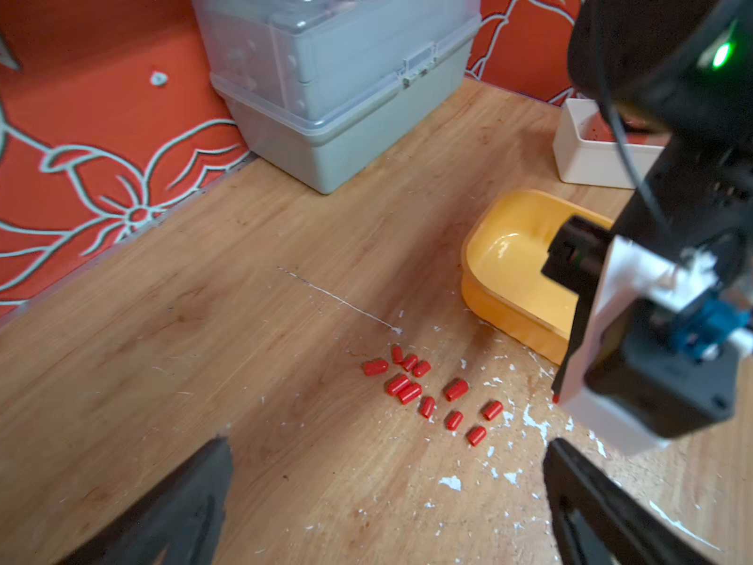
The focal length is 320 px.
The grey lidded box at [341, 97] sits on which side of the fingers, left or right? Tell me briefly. Going by the photo, left.
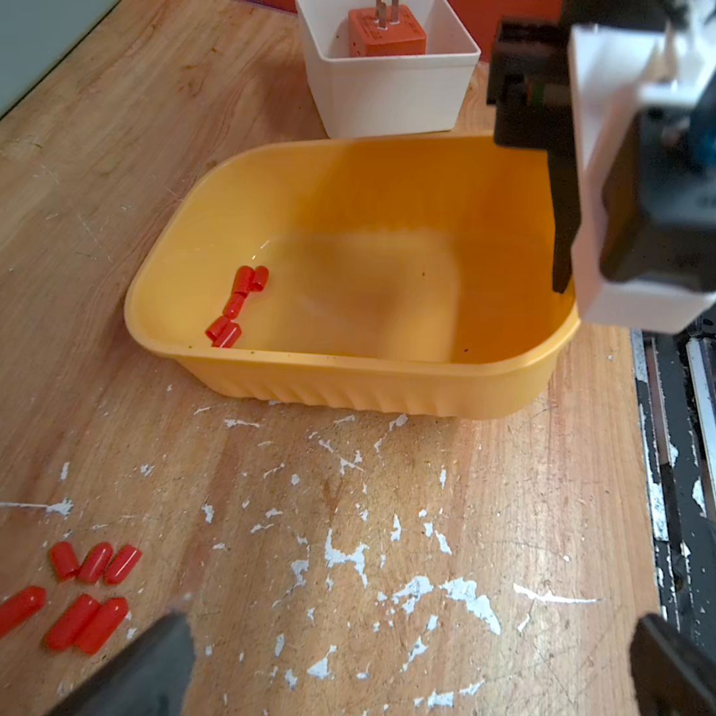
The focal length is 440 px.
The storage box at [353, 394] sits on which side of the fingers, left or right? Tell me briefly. Going by the photo, left.
